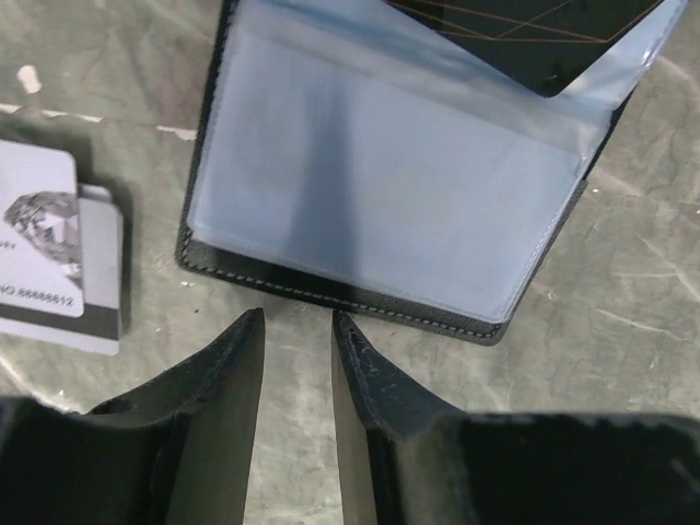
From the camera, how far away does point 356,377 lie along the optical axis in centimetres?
9.1

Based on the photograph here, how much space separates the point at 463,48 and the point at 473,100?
1.2cm

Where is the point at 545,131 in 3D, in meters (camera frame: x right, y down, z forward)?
(0.048, -0.032, 0.121)

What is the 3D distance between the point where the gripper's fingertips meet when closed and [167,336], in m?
0.049

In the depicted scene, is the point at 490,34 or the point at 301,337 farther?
the point at 301,337

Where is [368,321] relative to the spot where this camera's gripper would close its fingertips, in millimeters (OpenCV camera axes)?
(22, 1, 8)

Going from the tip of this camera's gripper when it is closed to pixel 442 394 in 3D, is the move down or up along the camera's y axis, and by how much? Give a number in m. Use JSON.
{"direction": "down", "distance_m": 0.028}

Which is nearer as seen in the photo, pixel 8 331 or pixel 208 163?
pixel 208 163

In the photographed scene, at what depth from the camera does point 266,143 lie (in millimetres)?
119

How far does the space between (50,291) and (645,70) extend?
0.178 meters

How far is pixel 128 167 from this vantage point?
13.6 cm

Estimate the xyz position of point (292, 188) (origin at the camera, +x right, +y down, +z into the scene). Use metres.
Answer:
(-0.015, -0.019, 0.123)

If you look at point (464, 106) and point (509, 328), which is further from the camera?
point (509, 328)

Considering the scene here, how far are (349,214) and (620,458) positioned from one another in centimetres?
9.9

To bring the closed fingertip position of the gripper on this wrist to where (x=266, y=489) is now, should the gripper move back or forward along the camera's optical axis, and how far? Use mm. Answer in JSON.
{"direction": "forward", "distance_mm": 45}

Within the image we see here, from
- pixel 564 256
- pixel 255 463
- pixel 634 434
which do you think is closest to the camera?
pixel 634 434

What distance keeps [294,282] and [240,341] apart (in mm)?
32

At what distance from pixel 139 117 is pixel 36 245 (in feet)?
0.167

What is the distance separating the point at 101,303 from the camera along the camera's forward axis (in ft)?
0.475

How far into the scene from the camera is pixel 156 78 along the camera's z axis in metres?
0.125

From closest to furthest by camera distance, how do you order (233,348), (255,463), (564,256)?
(233,348) → (564,256) → (255,463)

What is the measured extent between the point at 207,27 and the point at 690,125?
128 mm

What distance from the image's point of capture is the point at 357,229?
0.423 feet

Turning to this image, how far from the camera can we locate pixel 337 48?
11.1 centimetres

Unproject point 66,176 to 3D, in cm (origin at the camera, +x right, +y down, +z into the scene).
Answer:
(-8.0, -2.4, 12.7)

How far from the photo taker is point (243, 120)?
0.116m

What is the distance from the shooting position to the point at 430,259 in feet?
0.438
